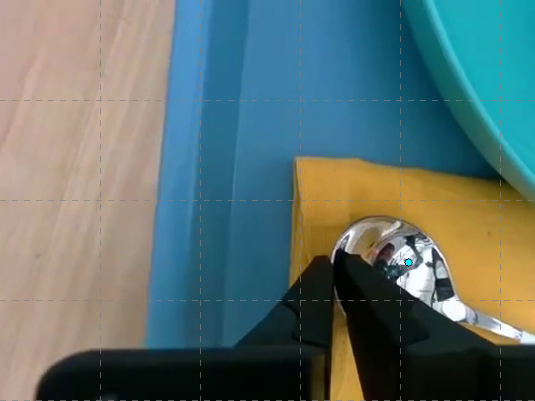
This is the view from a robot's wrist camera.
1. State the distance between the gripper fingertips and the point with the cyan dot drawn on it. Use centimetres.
2.4
